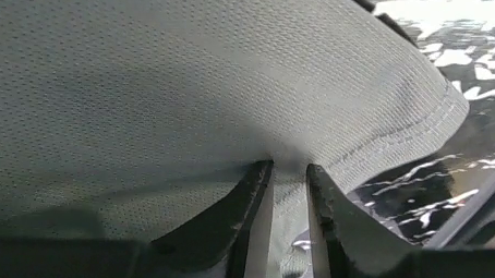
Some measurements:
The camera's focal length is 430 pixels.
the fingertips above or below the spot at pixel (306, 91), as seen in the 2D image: below
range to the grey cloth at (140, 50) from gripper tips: 70 millimeters
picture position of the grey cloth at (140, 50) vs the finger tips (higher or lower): higher
